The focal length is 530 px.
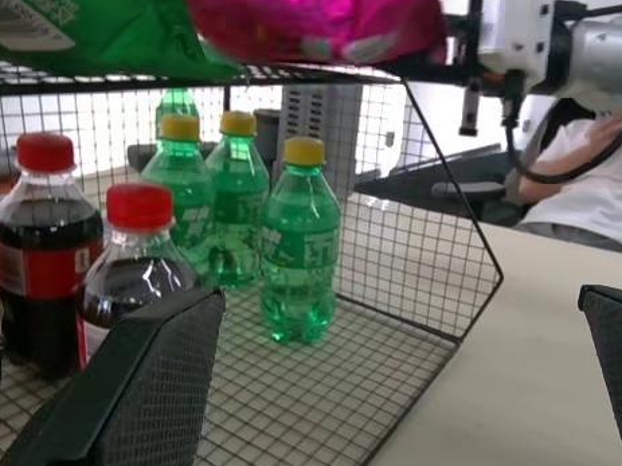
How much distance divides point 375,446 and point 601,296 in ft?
0.855

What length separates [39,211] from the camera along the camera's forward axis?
12.79 inches

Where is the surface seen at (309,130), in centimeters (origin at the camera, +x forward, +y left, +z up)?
(71.0, 0.1, 13.6)

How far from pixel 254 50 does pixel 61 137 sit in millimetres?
127

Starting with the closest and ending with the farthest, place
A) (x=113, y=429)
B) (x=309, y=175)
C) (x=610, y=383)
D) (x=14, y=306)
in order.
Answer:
(x=113, y=429)
(x=610, y=383)
(x=14, y=306)
(x=309, y=175)

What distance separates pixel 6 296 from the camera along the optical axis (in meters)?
0.340

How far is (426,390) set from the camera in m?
0.380

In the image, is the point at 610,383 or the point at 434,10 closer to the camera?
the point at 610,383

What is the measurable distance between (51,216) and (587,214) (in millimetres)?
1138

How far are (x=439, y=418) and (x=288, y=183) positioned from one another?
7.93 inches

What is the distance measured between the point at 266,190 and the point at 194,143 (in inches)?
3.37

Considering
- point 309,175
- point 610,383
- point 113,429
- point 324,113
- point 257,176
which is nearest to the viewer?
point 113,429

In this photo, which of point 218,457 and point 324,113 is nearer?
point 218,457

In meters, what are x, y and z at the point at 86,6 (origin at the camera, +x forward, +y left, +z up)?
(0.150, 0.061, 0.062)

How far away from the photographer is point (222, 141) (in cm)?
47.6

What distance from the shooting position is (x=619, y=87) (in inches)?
13.35

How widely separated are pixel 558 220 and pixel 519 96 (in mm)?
908

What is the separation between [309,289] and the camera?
0.422 meters

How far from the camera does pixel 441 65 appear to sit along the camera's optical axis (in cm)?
33.9

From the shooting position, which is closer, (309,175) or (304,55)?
(304,55)

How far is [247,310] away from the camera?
464mm

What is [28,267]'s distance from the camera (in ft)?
1.076

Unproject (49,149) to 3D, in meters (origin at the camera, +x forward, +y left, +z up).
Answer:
(0.309, 0.147, 0.047)
